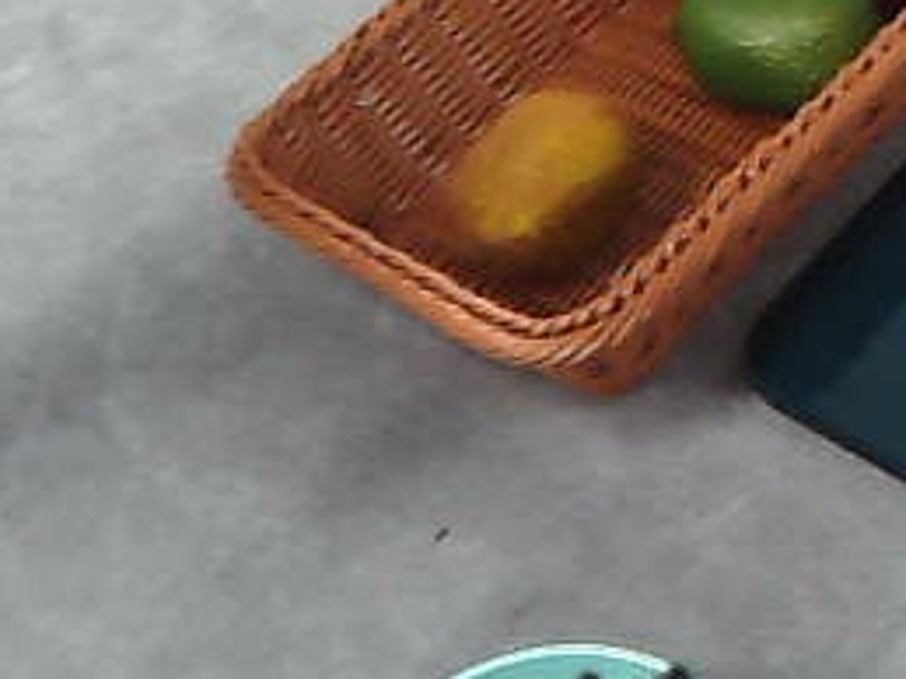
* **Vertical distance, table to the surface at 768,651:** 0.0 centimeters.
